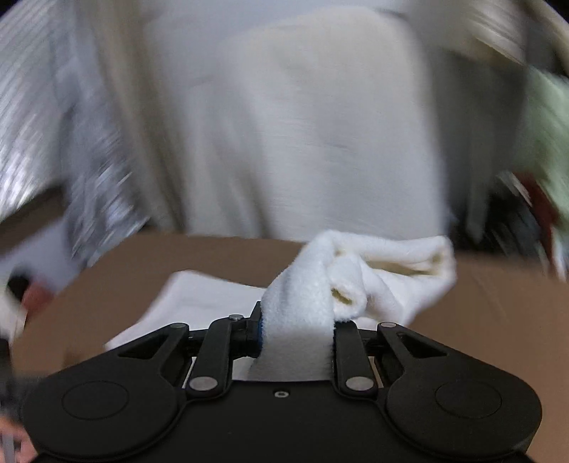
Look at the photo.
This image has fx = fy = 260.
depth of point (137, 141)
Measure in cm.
roughly 108.8 cm
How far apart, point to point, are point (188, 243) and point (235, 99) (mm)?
roughly 436 mm
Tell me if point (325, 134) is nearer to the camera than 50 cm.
no
